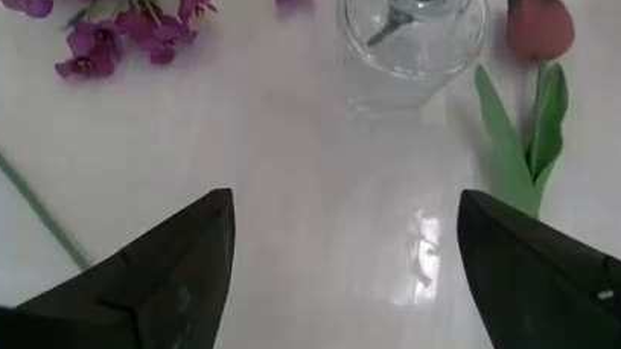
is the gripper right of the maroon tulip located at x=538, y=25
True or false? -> False
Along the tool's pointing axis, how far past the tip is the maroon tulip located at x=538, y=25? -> In the gripper's forward direction, the gap from the tips to the maroon tulip located at x=538, y=25 measures 18.9 centimeters.
